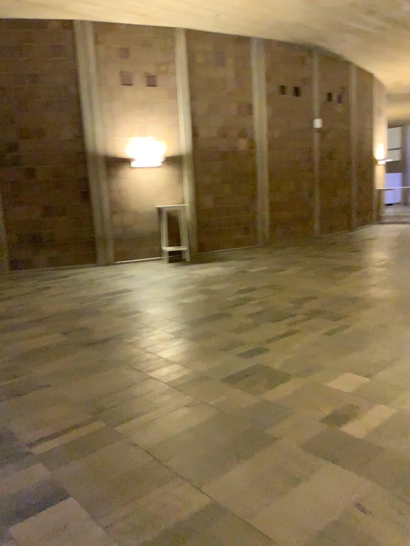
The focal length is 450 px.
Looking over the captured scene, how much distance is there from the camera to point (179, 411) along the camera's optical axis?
2.88m

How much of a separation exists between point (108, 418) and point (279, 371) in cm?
131

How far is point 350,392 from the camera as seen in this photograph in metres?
3.01

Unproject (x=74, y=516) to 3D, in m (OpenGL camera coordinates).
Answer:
(-0.57, -1.09, -1.99)

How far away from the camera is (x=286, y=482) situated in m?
2.13

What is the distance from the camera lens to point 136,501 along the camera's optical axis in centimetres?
206

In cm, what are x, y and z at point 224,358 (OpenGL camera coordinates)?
(17, -75, -375)

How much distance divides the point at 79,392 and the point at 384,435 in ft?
6.62

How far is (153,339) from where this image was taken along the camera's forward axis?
432 centimetres

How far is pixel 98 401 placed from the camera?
308 cm

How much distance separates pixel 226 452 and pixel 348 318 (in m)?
2.68

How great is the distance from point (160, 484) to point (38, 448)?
2.64 ft

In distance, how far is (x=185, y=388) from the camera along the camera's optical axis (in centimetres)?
321

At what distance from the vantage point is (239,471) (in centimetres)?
223

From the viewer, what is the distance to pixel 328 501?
1979 mm

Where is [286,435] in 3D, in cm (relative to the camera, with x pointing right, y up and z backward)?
(46, -94, -254)
